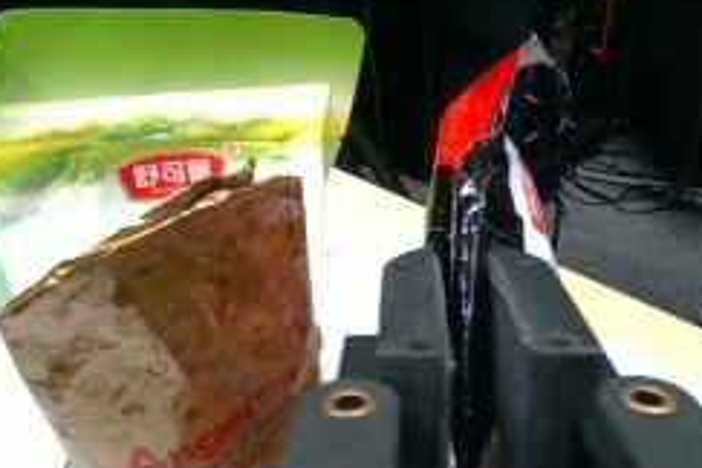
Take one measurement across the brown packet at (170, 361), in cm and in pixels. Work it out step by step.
Actual span ~ 8.5 cm
Endpoints: (56, 430), (308, 279)
Apparent span = sqrt((308 - 56)**2 + (430 - 279)**2) = 294 px
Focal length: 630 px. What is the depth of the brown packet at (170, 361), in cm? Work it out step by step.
Depth = focal length * actual span / apparent span = 630 * 8.5 / 294 = 18.2 cm
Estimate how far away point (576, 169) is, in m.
1.967
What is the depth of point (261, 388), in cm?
20.7
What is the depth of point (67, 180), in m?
0.238
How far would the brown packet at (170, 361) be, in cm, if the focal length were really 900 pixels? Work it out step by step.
Depth = focal length * actual span / apparent span = 900 * 8.5 / 294 = 26.0 cm
